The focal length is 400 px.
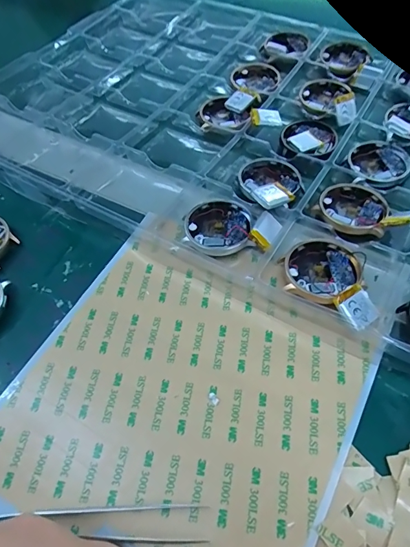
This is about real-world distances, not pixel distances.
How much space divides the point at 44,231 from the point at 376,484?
0.806 feet

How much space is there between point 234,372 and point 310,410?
0.043 meters

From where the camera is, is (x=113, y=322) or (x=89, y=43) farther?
(x=89, y=43)

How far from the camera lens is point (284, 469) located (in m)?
0.188

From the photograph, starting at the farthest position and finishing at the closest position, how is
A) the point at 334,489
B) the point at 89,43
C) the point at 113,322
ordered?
1. the point at 89,43
2. the point at 113,322
3. the point at 334,489

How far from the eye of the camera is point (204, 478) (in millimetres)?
188

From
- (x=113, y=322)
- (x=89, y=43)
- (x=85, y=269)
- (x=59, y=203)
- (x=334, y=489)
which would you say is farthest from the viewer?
(x=89, y=43)

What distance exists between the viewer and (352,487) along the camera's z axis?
182 millimetres

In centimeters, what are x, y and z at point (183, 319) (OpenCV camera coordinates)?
(-1.3, 2.7, 23.2)

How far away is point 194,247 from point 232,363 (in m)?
0.077

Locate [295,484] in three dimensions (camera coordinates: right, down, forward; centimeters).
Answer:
(4.2, 9.8, 18.4)

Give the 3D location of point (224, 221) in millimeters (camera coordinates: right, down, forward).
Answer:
(13, -35, 265)

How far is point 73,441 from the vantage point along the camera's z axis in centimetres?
20.0

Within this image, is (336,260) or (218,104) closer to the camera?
(336,260)

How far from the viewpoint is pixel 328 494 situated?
7.13 inches

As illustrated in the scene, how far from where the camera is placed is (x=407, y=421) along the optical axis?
0.645 feet

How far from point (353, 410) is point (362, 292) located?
0.062 m

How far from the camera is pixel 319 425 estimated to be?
7.73 inches

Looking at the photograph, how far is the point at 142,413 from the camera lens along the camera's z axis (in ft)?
0.676

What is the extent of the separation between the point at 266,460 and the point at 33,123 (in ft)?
0.949

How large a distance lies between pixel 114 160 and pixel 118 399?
0.181m

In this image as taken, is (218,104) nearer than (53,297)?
No

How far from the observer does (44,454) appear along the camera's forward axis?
197 mm
